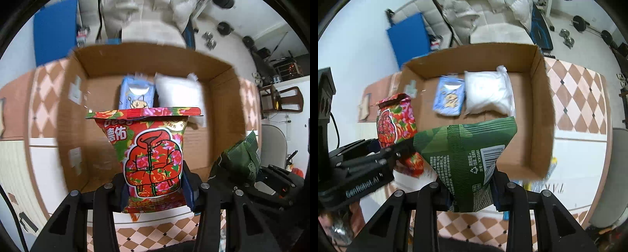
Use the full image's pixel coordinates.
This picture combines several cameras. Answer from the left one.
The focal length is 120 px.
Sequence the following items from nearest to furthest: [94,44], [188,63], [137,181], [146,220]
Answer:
[137,181]
[94,44]
[188,63]
[146,220]

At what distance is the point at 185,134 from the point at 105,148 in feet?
0.59

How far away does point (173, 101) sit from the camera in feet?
0.70

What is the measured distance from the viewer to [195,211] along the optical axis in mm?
63

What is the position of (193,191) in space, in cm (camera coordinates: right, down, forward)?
(2.6, 4.0, 7.1)

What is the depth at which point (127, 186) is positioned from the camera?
85mm

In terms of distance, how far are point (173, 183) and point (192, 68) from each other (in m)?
0.23

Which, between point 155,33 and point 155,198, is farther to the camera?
point 155,33

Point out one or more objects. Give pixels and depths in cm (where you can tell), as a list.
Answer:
- chair (281, 101)
- green pack (242, 157)
- red floral soft pack (151, 155): 8.4 cm
- open cardboard box (223, 108): 25.0 cm

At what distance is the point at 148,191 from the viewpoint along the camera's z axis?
0.09 metres

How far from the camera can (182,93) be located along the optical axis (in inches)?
8.50

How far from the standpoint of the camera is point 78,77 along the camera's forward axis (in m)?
0.17

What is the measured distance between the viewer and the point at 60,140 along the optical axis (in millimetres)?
125

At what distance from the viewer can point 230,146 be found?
0.768 ft

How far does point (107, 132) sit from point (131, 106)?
141mm

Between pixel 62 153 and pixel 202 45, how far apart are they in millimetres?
1604

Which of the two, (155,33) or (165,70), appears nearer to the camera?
(165,70)

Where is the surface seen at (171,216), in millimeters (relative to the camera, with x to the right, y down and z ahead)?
(45, 245, 278)
